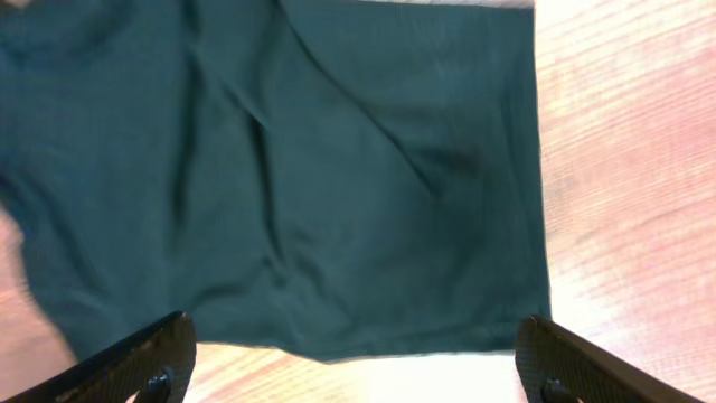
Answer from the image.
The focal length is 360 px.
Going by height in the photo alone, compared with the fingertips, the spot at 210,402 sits lower.
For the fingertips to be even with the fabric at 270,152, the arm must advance 24 centimetres.
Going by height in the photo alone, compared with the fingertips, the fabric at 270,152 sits higher.
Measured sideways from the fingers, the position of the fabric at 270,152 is 8 centimetres to the left.
